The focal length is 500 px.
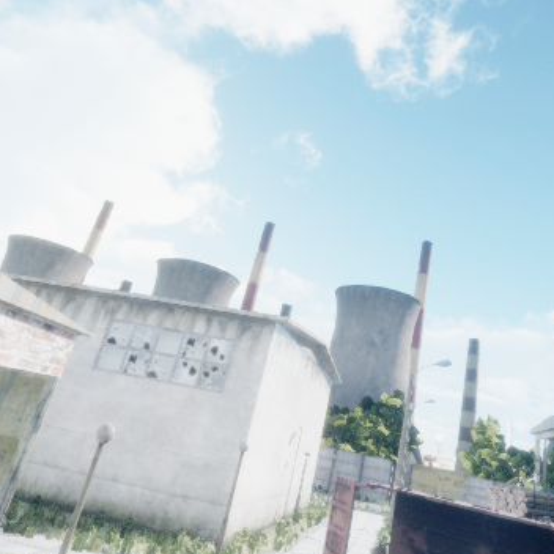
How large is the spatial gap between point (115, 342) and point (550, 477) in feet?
151

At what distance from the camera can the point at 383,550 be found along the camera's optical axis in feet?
49.3

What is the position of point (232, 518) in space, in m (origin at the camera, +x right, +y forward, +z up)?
(-1.37, 19.37, -8.49)

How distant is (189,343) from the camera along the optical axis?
3565 cm

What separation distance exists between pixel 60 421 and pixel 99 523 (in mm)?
5149

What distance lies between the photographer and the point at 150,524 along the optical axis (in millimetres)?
19523

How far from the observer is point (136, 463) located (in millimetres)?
20368

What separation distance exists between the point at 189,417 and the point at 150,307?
4.93m

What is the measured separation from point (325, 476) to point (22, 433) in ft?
153

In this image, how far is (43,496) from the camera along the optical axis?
2084 cm

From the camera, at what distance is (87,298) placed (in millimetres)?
23306

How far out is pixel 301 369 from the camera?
1036 inches

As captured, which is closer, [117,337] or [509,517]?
[509,517]

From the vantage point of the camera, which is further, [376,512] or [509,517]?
[376,512]

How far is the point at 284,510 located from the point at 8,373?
22962 millimetres

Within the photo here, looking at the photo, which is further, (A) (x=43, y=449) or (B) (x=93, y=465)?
(A) (x=43, y=449)

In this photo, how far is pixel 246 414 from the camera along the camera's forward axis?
65.3 ft

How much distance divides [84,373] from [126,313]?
275 centimetres

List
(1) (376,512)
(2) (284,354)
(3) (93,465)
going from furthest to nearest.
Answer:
(1) (376,512), (2) (284,354), (3) (93,465)

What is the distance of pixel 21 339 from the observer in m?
10.1

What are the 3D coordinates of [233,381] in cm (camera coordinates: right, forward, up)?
(-146, 2046, -395)

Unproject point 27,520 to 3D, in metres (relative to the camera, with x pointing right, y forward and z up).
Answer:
(-7.14, 17.07, -7.07)

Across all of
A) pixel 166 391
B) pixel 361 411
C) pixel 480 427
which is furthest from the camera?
pixel 480 427
